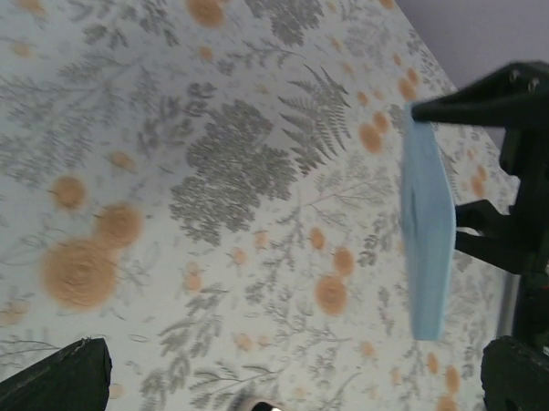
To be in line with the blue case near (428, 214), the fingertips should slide 5.7 cm to the right.
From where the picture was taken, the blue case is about 16.6 cm away.
